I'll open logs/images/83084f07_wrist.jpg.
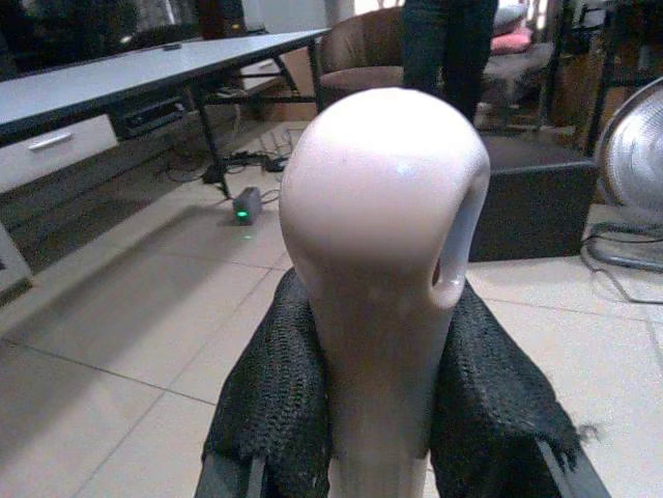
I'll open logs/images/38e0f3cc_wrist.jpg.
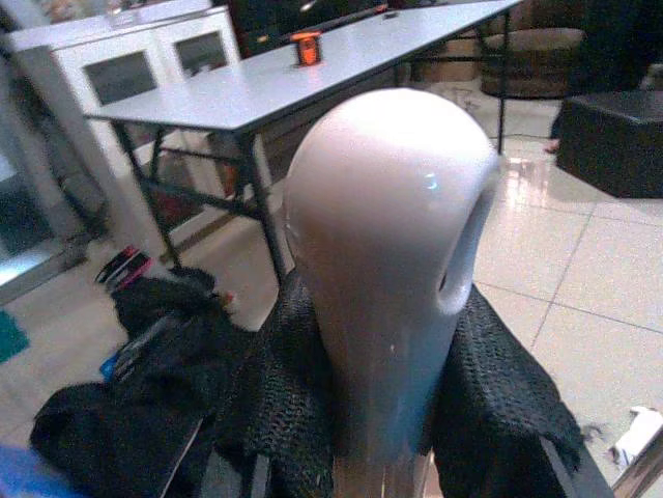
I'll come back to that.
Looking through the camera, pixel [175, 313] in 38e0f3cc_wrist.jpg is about 0.972 m away.
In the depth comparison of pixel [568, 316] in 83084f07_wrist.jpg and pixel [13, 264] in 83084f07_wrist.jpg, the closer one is pixel [568, 316] in 83084f07_wrist.jpg.
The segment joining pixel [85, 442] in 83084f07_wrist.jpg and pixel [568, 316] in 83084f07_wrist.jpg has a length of 1.066 m.
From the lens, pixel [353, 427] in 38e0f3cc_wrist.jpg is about 0.068 m away.
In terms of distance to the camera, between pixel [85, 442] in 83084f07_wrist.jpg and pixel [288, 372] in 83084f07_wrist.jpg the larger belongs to pixel [85, 442] in 83084f07_wrist.jpg.
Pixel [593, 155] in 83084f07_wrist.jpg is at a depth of 1.219 m.
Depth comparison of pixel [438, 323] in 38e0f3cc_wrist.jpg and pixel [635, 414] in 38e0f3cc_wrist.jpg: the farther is pixel [635, 414] in 38e0f3cc_wrist.jpg.
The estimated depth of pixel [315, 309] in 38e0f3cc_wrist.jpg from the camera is 0.064 m.
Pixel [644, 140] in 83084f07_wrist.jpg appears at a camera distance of 1.027 m.
